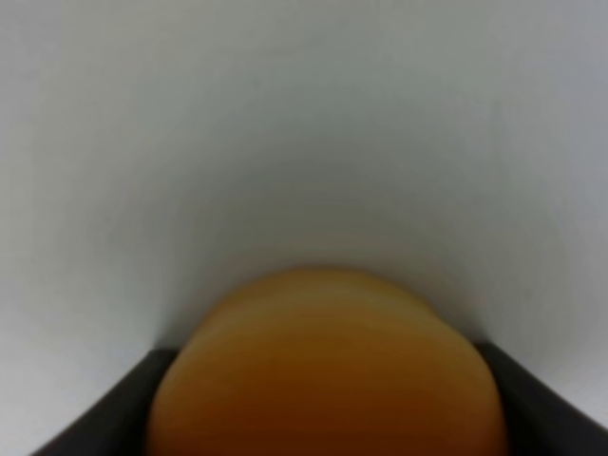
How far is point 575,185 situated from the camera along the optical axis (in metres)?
0.114

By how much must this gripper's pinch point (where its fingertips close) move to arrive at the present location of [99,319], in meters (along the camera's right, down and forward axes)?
(-0.047, -0.012, 0.002)

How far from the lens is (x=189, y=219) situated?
0.375 feet

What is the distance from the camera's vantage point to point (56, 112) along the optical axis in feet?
0.348

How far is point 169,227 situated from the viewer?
115 mm

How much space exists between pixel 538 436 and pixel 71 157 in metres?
0.098

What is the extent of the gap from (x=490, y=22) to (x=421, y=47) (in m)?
0.013

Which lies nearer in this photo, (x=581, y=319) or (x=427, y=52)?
(x=427, y=52)

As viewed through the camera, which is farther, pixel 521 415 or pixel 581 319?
pixel 581 319

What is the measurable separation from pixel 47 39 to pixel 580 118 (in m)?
0.098

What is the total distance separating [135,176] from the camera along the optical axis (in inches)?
4.37

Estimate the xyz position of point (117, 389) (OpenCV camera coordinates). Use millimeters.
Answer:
(-35, 30, 111)

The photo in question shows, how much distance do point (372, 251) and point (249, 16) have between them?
0.051 meters

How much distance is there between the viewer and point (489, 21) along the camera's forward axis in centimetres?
10.2

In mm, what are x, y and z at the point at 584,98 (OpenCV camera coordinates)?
(53, -25, 108)

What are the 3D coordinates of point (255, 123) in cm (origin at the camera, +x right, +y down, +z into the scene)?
(-0.9, -2.0, 10.8)

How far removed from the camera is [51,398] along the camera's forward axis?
9.6 centimetres

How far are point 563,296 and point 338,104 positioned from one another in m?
0.064

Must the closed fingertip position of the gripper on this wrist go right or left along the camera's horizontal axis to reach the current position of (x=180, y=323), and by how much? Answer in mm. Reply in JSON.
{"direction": "left", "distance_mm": 31}

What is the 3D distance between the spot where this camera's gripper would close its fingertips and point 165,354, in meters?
0.034

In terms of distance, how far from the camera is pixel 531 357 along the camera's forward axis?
0.128m

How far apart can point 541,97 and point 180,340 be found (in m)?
0.087

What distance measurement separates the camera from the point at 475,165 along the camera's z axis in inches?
4.40
